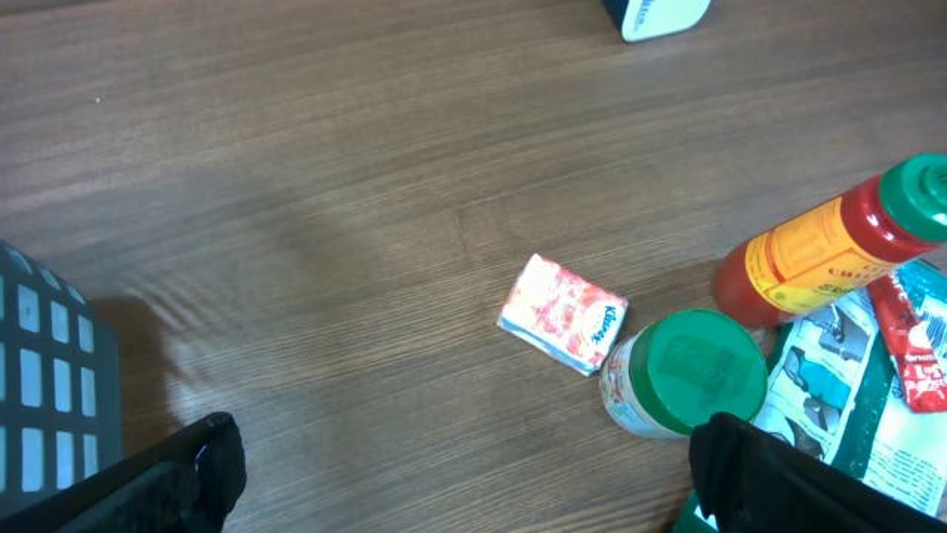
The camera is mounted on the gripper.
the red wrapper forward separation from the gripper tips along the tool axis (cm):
20.8
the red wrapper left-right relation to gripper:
right
